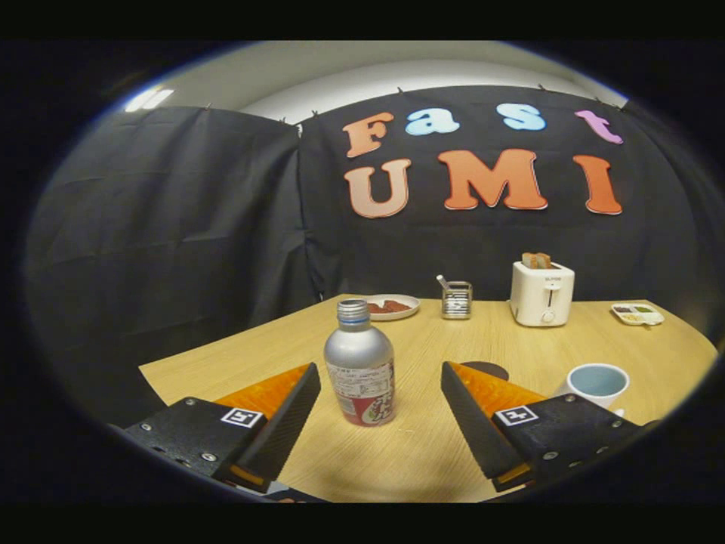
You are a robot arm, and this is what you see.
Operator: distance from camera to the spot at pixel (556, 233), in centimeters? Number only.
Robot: 65.1
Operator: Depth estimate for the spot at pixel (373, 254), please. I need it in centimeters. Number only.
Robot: 116.4
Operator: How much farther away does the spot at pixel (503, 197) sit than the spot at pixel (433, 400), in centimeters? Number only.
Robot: 46.4
